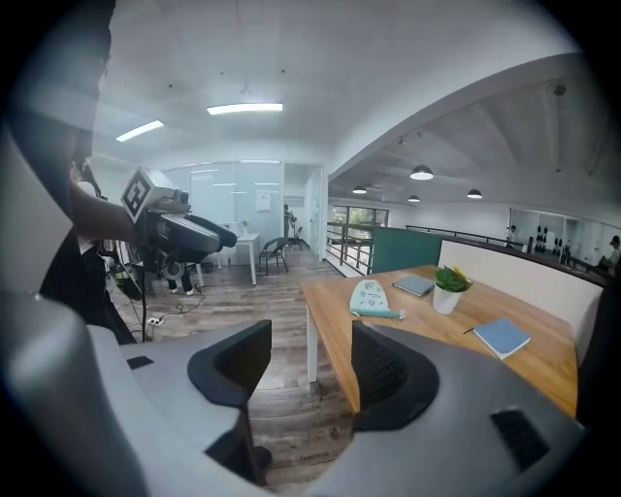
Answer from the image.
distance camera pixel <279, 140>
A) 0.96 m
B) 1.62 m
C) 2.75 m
C
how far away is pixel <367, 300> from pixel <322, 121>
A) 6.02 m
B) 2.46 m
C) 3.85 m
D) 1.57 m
C
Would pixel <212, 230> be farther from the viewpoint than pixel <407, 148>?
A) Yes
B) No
B
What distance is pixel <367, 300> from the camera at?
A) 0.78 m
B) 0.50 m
B
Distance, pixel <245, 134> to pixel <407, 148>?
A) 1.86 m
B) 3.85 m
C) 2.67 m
B
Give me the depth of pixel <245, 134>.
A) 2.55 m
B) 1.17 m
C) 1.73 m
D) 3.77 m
A
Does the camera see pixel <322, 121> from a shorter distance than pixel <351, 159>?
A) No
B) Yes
A
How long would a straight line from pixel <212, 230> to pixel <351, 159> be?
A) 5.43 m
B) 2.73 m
B
